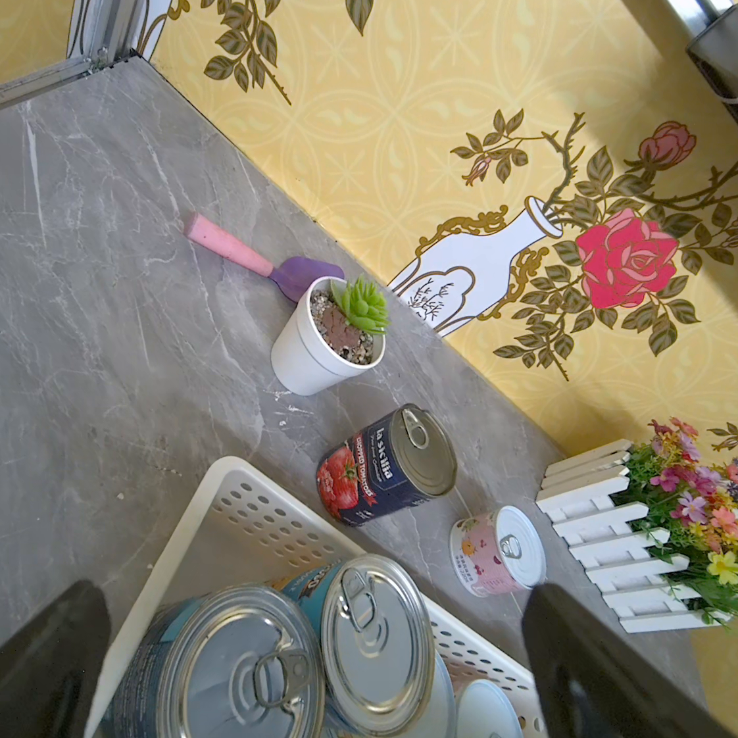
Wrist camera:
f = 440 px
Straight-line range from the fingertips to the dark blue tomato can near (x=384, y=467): 26.4cm.
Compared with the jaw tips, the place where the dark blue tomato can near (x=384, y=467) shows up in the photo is higher.
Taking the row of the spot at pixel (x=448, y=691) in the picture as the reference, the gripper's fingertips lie above it.
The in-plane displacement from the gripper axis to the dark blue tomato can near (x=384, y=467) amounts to 6.1cm to the right and 14.3cm down.
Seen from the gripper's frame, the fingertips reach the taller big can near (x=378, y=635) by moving 4.1cm to the right, 16.5cm down and 10.0cm forward.
